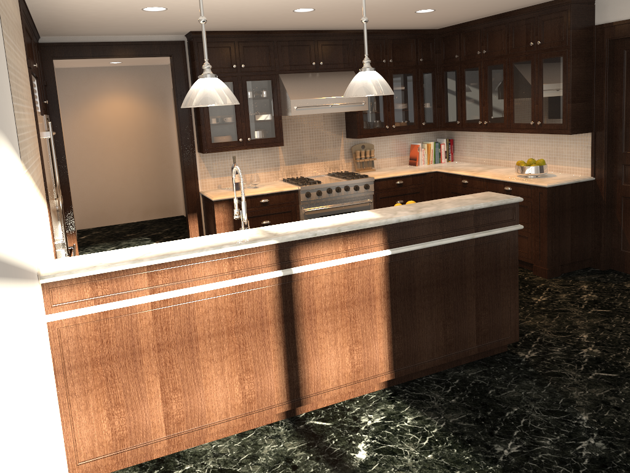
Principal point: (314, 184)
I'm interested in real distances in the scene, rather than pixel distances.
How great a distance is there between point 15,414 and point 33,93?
8.54 ft

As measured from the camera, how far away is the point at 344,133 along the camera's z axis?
6.69 meters

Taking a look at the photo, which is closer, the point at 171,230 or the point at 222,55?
the point at 222,55

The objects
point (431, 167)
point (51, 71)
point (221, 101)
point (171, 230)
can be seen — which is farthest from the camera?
point (171, 230)

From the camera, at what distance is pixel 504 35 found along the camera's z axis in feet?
18.8

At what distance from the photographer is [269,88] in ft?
19.5

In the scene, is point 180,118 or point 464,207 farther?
point 180,118

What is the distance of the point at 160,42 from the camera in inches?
224

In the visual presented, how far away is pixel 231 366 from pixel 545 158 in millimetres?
4290

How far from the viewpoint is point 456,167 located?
21.7ft

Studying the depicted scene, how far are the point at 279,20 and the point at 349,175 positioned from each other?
1.98 m

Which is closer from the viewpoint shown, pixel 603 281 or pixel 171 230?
pixel 603 281

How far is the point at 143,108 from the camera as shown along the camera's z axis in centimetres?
907

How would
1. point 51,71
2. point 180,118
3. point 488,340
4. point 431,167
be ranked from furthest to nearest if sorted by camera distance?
point 431,167, point 180,118, point 51,71, point 488,340

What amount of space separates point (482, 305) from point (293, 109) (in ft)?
9.90

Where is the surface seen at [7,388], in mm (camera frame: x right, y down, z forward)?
(-760, 502, 1342)

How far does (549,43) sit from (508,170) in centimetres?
148

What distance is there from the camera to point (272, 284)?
9.59 feet

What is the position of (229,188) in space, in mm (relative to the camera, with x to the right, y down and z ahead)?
(-964, 34, 6104)

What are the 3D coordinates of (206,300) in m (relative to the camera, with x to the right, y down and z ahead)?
(-0.56, 0.59, 2.80)

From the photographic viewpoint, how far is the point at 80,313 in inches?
99.7

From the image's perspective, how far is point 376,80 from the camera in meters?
3.24

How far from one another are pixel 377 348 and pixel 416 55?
4319 mm
